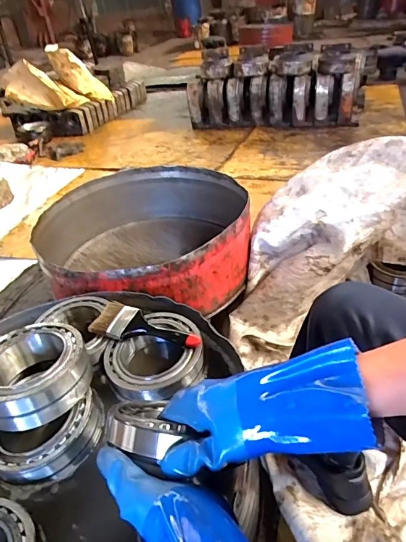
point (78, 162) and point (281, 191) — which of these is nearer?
point (281, 191)

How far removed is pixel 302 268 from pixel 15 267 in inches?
44.43

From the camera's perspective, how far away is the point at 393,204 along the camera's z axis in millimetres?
882

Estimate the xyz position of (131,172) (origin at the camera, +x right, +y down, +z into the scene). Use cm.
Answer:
(-22.2, -30.7, 123.7)

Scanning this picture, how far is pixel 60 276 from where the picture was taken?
86.6cm

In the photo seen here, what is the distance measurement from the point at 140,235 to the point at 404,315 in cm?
93.3

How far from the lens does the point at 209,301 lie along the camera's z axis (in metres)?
0.933

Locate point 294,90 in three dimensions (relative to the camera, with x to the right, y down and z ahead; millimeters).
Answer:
(595, -1180, 2597)

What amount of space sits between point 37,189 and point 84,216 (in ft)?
3.532

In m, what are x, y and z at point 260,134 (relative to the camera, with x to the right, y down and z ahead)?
(0.373, -0.880, 2.567)

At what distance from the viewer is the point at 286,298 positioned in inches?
38.01

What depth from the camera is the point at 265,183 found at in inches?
78.86

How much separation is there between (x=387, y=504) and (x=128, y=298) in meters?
0.642

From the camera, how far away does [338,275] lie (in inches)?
39.47

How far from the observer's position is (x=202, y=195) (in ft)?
4.162

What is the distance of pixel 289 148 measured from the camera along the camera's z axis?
94.54 inches

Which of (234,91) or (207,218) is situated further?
(234,91)

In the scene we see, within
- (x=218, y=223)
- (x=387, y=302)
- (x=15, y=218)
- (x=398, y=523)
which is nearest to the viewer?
(x=387, y=302)

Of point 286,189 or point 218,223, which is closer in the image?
point 286,189

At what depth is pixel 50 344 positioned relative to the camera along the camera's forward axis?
636mm

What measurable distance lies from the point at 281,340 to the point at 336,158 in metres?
0.502

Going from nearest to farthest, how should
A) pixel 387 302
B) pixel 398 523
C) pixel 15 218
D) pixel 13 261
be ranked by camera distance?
1. pixel 387 302
2. pixel 398 523
3. pixel 13 261
4. pixel 15 218

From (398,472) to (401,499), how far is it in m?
0.048
